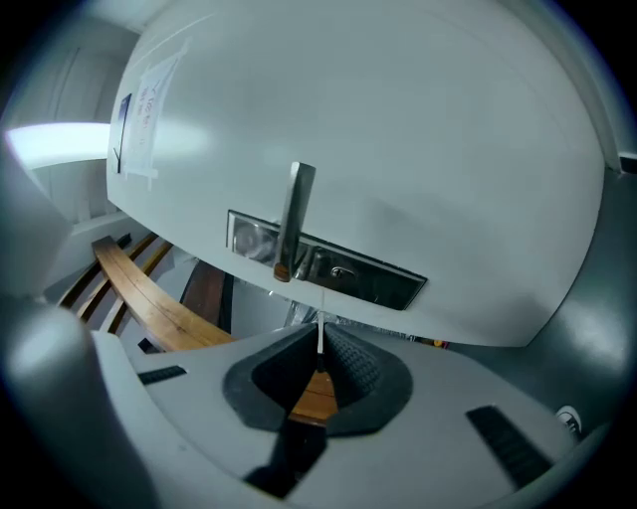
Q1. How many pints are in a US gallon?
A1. There are 8 pints in a US gallon.

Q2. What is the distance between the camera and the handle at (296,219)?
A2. approx. 5.5 inches

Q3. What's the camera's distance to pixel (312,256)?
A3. approx. 9.2 inches

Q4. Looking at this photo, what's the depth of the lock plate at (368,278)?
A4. approx. 9.2 inches

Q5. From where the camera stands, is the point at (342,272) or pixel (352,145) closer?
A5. pixel (352,145)

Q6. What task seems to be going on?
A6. The gripper seems to be working at a door's handle or lock.

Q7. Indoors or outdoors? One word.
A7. Indoors

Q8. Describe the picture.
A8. A wide-angle view shows a gripper with dark fingers in front of a pale door with a metal lever handle, with slatted wooden furniture to the left.

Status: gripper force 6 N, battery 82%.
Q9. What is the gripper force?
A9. The gripper force is 6 N.

